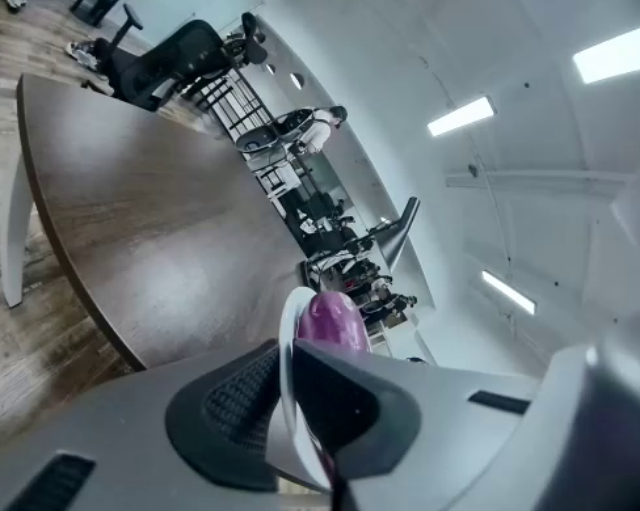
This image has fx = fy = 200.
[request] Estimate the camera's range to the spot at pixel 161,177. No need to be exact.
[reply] 24 cm
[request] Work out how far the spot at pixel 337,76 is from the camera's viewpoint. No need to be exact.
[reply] 320 cm
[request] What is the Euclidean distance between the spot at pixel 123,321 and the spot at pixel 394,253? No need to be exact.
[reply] 70 cm
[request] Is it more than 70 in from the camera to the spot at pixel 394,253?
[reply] nope
